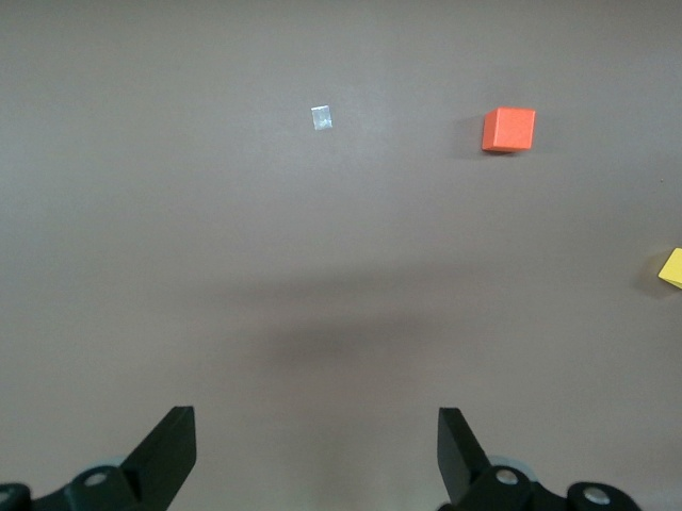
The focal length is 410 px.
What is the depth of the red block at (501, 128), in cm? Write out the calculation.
Real span ≈ 6.3 cm
Edge pixels: (483, 127), (533, 132)
Apparent span = sqrt((533 - 483)^2 + (132 - 127)^2) = 50 px
Depth = focal length * real span / apparent span = 410 * 6.3 / 50 = 51.7 cm
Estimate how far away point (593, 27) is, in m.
0.55
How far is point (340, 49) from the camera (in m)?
0.55
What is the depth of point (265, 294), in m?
0.61
